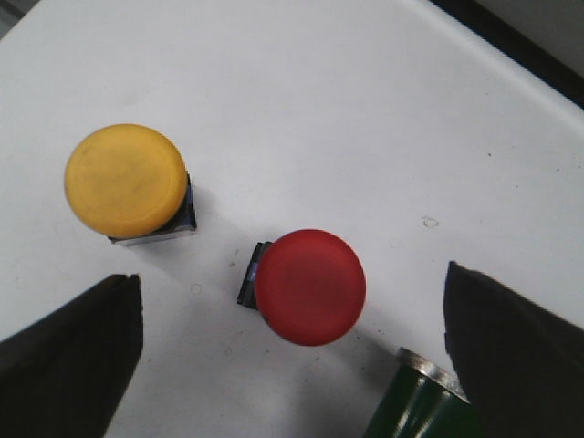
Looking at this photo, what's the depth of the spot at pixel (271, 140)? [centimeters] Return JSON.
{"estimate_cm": 23.6}
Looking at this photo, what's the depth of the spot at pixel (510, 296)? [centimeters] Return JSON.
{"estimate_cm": 8.5}
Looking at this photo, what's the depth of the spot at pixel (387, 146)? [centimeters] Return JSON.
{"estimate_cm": 24.7}
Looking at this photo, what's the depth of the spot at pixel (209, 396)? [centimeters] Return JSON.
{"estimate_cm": 20.7}
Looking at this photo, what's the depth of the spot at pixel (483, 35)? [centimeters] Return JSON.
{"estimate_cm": 27.3}
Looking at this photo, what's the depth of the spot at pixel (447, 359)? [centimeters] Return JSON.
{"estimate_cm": 22.8}
